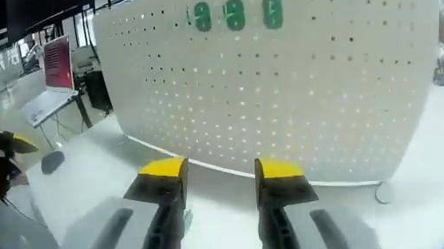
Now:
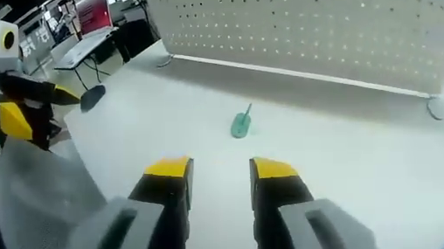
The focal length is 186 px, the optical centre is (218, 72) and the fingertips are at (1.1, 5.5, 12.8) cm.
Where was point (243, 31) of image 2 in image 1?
[198, 126]
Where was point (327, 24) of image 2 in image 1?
[285, 128]
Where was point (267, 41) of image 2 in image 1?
[222, 139]
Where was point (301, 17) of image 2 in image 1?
[258, 121]
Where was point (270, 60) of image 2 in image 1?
[224, 158]
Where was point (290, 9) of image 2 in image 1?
[247, 113]
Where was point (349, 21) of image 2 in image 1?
[308, 125]
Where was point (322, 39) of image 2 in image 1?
[280, 141]
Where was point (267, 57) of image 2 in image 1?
[222, 153]
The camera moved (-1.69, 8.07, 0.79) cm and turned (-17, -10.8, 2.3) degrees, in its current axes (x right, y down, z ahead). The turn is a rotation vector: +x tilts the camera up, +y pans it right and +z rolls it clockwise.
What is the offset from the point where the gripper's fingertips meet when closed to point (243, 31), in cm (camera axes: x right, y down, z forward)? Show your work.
Same point in image 1: (198, 126)
Lens distortion: too large to triangulate
Depth by eye: about 35.7 cm
Right of the camera: about 4.9 cm
Down from the camera: about -8.2 cm
Offset = (right, down, depth) - fingertips = (4.9, -8.2, 35.7) - (1.1, 5.5, 12.8) = (3.8, -13.7, 22.9) cm
Between the fingers? no
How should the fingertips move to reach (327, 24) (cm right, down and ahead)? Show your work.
Same point in image 1: (285, 128)
Lens distortion: too large to triangulate
Depth by eye: about 25.4 cm
Right of the camera: about 17.5 cm
Down from the camera: about -7.8 cm
Offset = (right, down, depth) - fingertips = (17.5, -7.8, 25.4) - (1.1, 5.5, 12.8) = (16.4, -13.3, 12.6) cm
Between the fingers? no
